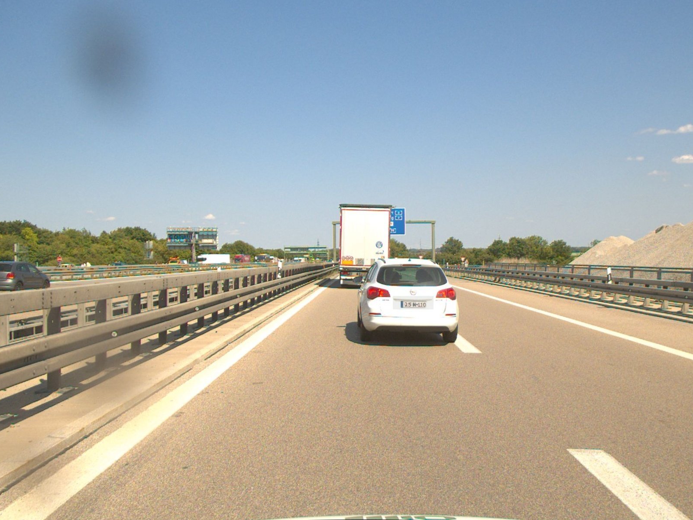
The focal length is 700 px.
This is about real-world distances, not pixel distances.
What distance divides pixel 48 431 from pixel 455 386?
15.3ft

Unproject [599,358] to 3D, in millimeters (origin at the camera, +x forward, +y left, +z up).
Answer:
(10844, -3958, -1471)

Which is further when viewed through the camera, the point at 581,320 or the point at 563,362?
the point at 581,320

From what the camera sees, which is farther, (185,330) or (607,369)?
(185,330)

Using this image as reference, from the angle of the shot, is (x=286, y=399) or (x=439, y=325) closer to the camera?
(x=286, y=399)

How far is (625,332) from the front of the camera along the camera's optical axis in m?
14.8

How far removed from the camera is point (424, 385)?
8.52m

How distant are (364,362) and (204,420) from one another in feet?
13.6

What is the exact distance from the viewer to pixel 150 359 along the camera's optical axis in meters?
9.82

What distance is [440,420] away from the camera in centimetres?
666

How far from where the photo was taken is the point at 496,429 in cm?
628

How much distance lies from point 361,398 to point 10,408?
11.3 feet

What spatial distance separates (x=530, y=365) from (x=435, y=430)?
14.0 ft

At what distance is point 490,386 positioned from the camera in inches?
330

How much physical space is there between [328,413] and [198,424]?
125 centimetres

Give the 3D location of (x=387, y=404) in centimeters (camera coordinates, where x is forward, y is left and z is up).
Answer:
(729, -43, -144)

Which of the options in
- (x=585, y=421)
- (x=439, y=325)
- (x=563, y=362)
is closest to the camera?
(x=585, y=421)

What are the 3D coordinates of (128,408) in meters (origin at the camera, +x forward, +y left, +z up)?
(6.90, 2.13, -1.38)

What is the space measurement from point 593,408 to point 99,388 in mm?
5261

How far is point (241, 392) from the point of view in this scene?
7915 millimetres

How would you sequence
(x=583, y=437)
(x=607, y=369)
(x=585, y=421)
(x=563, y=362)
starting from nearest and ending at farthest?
(x=583, y=437) → (x=585, y=421) → (x=607, y=369) → (x=563, y=362)

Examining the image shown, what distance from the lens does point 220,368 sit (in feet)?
31.4

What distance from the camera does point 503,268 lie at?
44.5 metres
